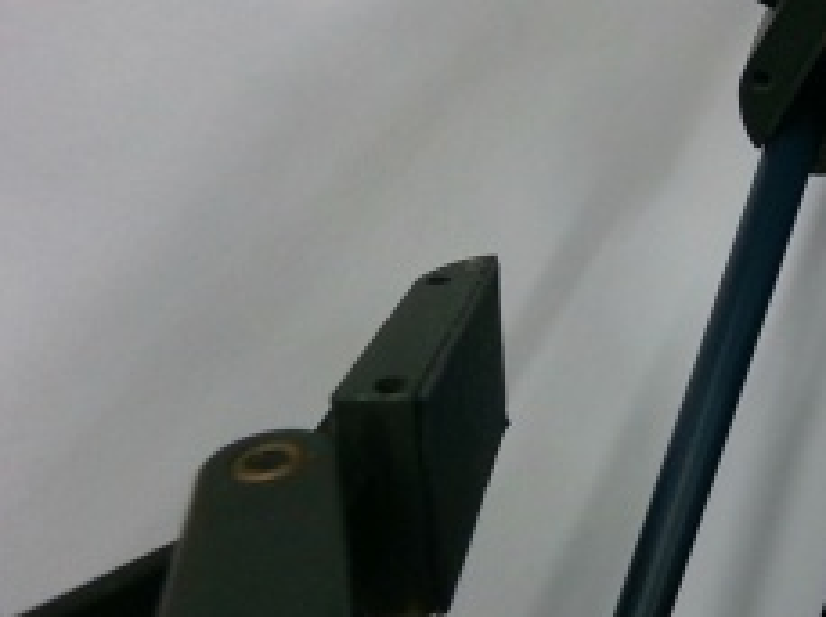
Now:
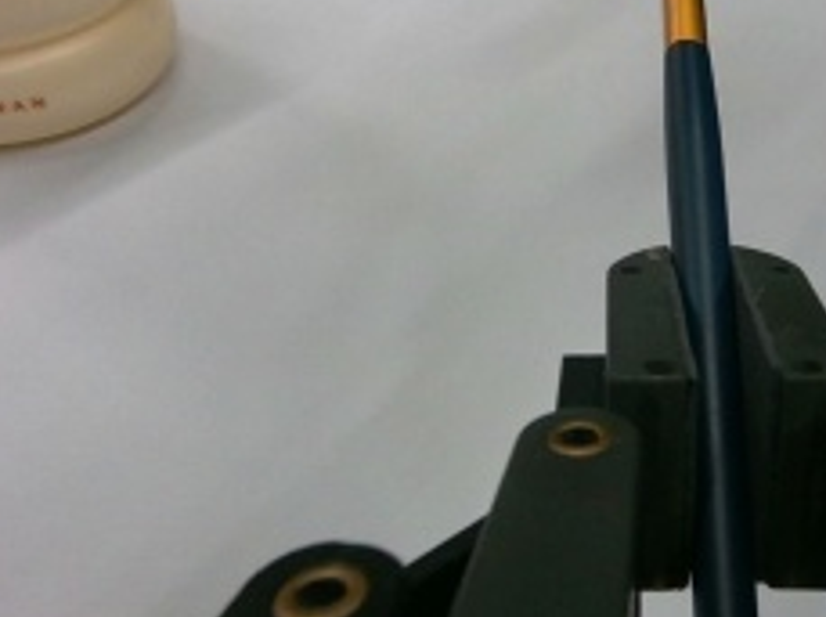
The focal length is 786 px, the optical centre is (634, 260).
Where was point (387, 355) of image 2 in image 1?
[234, 174]
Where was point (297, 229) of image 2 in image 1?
[110, 39]
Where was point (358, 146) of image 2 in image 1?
out of view
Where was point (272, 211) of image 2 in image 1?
[76, 21]
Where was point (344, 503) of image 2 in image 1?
[199, 343]
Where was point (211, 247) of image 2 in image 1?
[4, 71]
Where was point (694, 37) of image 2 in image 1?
moved
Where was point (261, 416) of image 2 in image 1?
[91, 259]
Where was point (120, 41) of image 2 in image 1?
out of view
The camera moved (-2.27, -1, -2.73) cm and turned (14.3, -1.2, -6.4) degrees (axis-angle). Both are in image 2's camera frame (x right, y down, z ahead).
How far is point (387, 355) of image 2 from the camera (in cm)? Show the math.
In image 1: (234, 174)
Lens distortion: small
With the camera's turn undone = (234, 174) rotated by (-14.3, 1.2, 6.4) degrees = (257, 328)
Disparity in x = 257 − 387 = -130 px
Pixels from centre = 257 − 634 = -377 px
Depth = (focal length × move right − pixels from centre × move ahead) ÷ disparity = (786 × (-2.27) − (-377) × (-2.73)) ÷ (-130) = (-1784.22 − 1029.21) ÷ (-130) = -2813.43 ÷ (-130) = 21.6 cm
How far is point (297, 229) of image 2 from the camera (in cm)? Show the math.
In image 1: (110, 39)
Lens distortion: small
With the camera's turn undone = (110, 39) rotated by (-14.3, 1.2, 6.4) degrees = (172, 190)
Disparity in x = 172 − 297 = -125 px
Pixels from centre = 172 − 634 = -462 px
Depth = (focal length × move right − pixels from centre × move ahead) ÷ disparity = (786 × (-2.27) − (-462) × (-2.73)) ÷ (-125) = (-1784.22 − 1261.26) ÷ (-125) = -3045.48 ÷ (-125) = 24.4 cm
